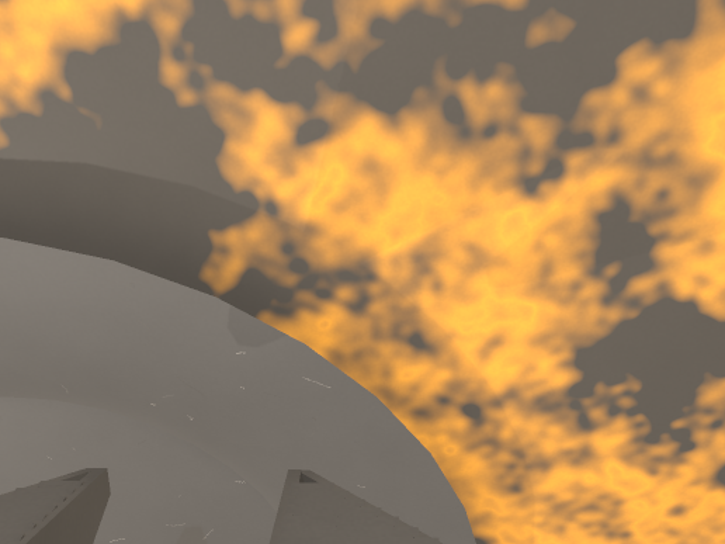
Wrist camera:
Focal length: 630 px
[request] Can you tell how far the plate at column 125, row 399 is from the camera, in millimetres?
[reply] Roughly 157 mm.
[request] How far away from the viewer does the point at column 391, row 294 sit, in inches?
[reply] The depth is 5.8 in.
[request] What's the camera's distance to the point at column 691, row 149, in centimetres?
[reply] Somewhere near 13.0 cm.
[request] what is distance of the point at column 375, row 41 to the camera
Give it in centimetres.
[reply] About 11.9 cm from the camera.
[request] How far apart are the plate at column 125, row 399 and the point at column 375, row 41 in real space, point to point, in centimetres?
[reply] Straight line: 10.5 cm.
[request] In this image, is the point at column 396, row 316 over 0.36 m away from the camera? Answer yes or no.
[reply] No.
